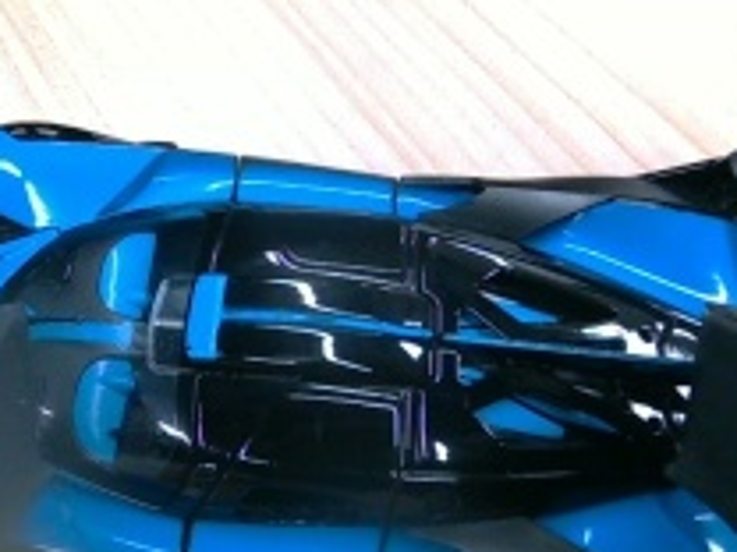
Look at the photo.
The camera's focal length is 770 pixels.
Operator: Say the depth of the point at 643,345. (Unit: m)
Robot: 0.100 metres.
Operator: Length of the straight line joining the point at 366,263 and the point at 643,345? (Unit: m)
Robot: 0.036 metres.
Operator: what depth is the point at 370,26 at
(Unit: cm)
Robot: 16.6 centimetres.
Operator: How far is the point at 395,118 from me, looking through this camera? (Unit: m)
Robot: 0.156 metres.
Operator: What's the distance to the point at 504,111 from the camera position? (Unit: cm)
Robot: 16.0 centimetres.
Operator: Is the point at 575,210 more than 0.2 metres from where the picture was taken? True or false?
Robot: False.
